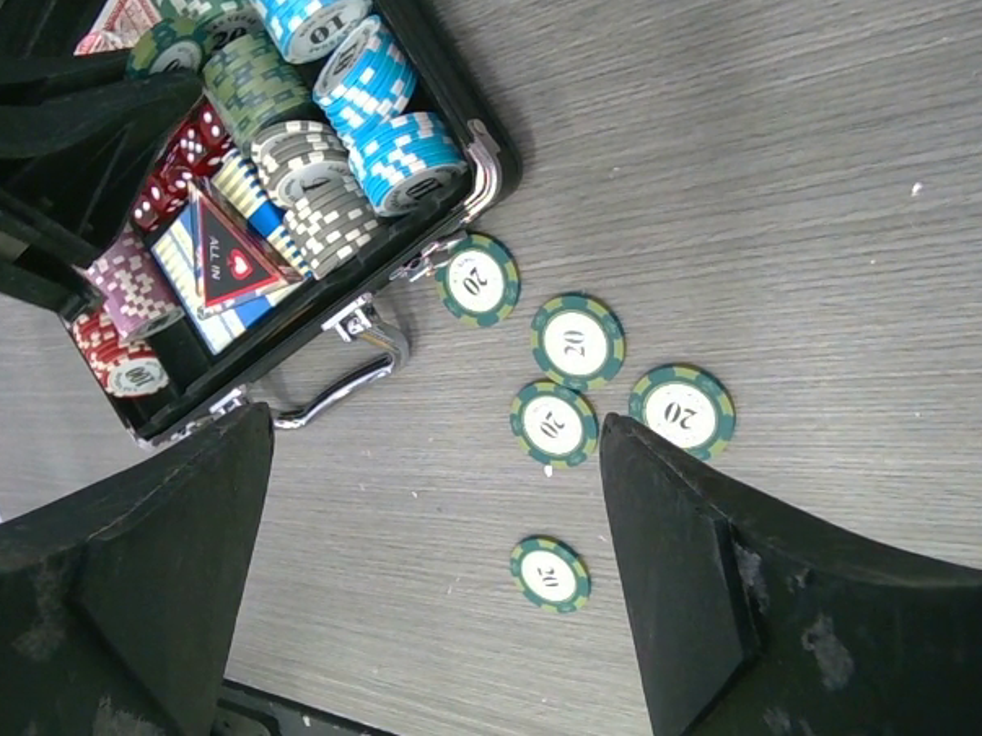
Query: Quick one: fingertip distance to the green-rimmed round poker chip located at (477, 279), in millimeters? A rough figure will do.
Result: I estimate 155 mm.
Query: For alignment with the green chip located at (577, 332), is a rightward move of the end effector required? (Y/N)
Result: Y
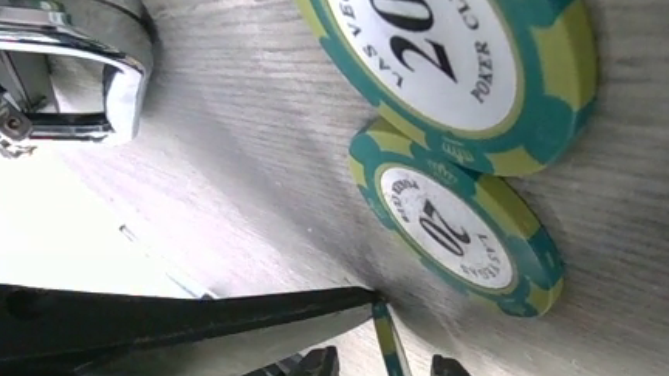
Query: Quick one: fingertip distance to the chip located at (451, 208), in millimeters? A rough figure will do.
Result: I estimate 61 mm.
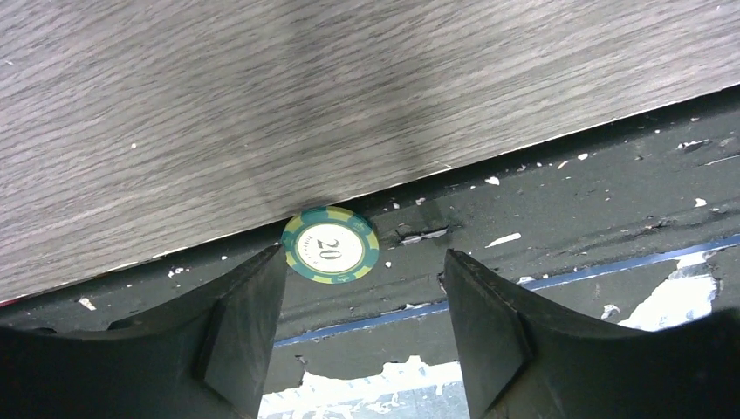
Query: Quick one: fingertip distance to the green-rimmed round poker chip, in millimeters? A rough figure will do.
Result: I estimate 15 mm.
